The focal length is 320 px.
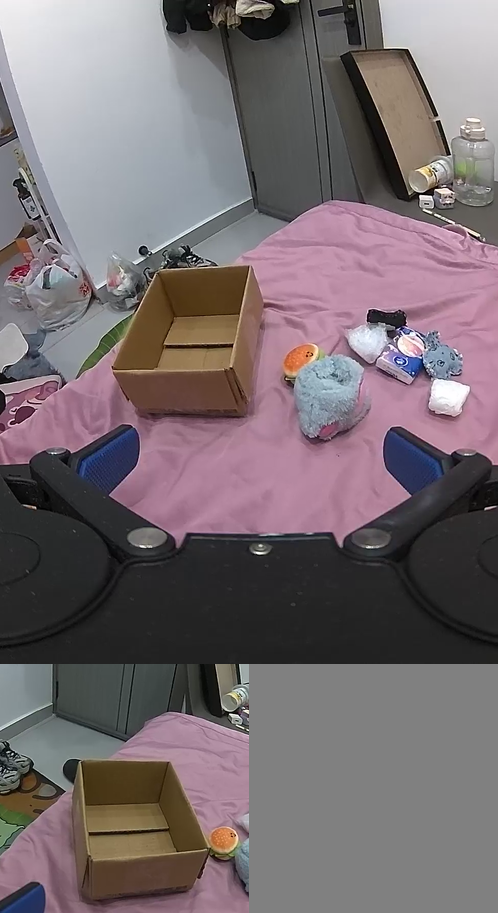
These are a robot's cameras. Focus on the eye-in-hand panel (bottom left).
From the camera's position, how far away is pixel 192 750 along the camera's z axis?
737mm

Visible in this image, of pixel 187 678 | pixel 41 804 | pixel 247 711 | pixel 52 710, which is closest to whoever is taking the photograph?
pixel 187 678

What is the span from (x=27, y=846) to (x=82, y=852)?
0.422 ft

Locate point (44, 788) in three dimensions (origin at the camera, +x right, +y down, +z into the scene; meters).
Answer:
(-0.346, 0.000, 1.356)

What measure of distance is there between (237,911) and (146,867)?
0.16 m

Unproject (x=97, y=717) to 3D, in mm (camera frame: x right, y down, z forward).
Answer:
(-155, -404, 1791)

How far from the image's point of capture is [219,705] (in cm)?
103.3

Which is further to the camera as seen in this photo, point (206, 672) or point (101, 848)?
point (206, 672)

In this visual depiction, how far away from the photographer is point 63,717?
1898 millimetres

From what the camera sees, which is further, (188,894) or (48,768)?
(48,768)

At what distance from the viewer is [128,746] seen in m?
0.76

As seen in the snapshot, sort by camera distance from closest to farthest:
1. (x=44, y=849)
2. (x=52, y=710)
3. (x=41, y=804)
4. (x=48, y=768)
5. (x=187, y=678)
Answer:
(x=44, y=849) < (x=187, y=678) < (x=41, y=804) < (x=48, y=768) < (x=52, y=710)

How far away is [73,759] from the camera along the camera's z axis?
1466 millimetres

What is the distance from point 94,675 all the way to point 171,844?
1.35 meters

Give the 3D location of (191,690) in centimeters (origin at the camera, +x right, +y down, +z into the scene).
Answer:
(20.8, -31.5, 96.7)

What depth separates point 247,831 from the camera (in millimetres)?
558

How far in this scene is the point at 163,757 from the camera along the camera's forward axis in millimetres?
721

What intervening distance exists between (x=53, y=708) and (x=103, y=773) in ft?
4.90

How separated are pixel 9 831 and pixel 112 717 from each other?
892 millimetres

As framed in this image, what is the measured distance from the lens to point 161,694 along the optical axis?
1514mm

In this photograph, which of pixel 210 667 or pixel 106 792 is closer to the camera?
pixel 106 792

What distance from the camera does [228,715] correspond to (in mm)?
1048

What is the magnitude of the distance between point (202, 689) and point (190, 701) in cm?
11.2
